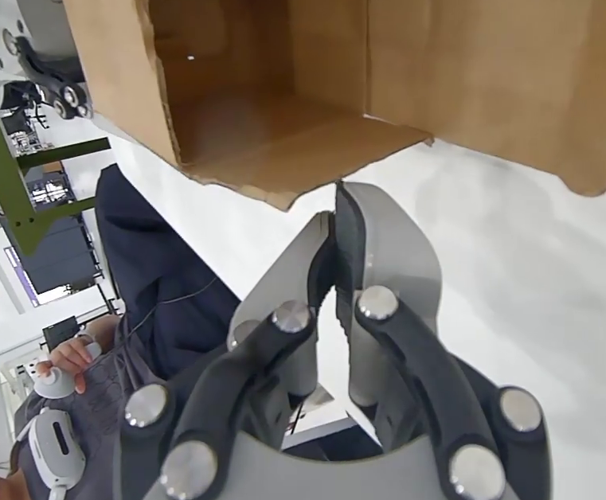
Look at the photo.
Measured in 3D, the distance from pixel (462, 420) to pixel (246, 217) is 0.258 meters.
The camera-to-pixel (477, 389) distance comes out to 0.073 meters.
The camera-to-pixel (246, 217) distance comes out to 0.306 meters.
